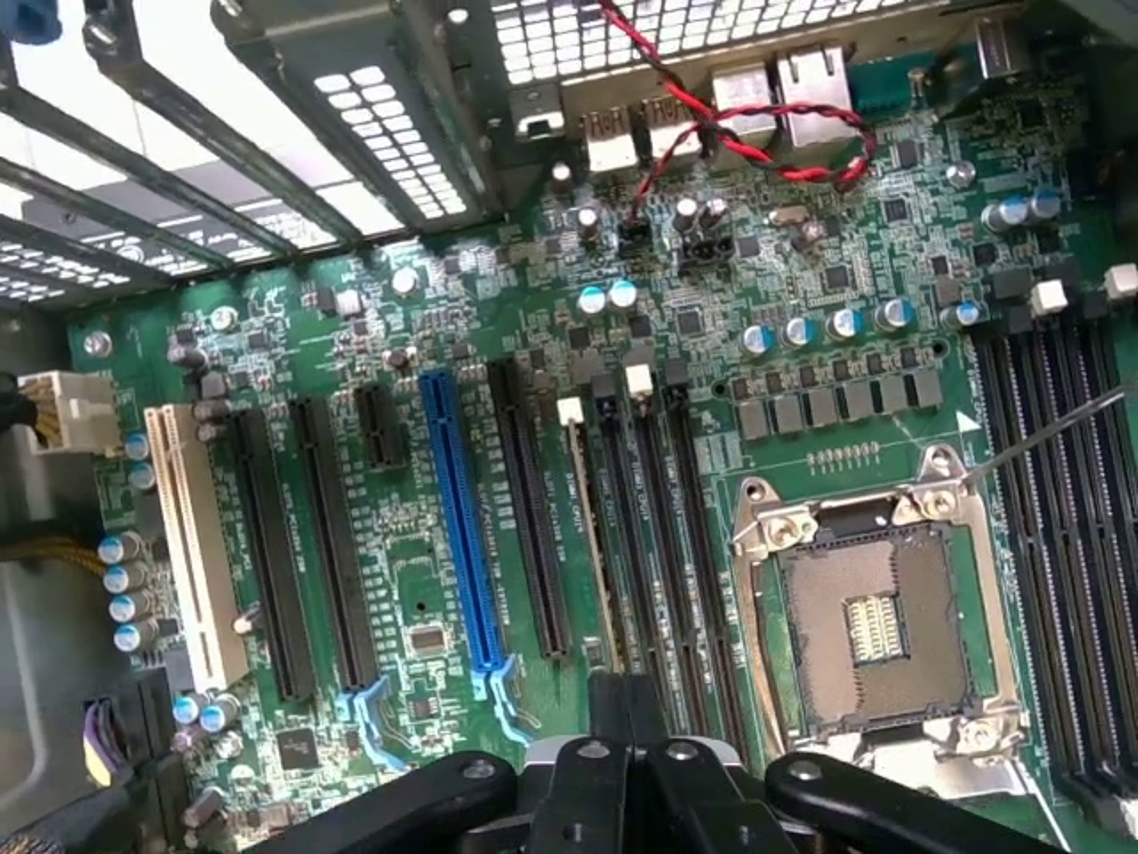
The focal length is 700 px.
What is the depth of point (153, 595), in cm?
22.0
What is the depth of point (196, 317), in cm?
21.9
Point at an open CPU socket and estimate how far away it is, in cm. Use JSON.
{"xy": [872, 623], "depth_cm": 21.1}
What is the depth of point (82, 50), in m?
0.109
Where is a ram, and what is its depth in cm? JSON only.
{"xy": [593, 536], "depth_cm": 21.1}
